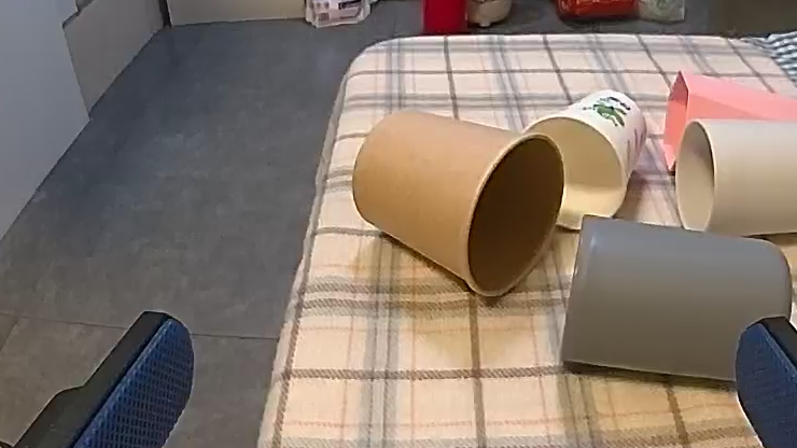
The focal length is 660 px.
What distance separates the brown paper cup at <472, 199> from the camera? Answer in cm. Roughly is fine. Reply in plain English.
From the viewpoint of this photo, the brown paper cup at <472, 199> is 30 cm away.
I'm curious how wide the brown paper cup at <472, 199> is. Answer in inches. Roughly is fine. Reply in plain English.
For the brown paper cup at <472, 199>, the width is 3 in.
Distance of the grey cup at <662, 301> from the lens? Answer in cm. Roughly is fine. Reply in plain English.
The range from the camera to the grey cup at <662, 301> is 26 cm.
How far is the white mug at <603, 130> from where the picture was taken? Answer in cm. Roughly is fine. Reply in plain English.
From the viewpoint of this photo, the white mug at <603, 130> is 36 cm away.
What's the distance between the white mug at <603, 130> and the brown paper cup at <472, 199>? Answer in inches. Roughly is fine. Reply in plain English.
In the real scene, the white mug at <603, 130> and the brown paper cup at <472, 199> are separated by 4 in, point to point.
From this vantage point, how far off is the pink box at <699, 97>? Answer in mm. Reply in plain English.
Looking through the camera, the pink box at <699, 97> is about 409 mm away.
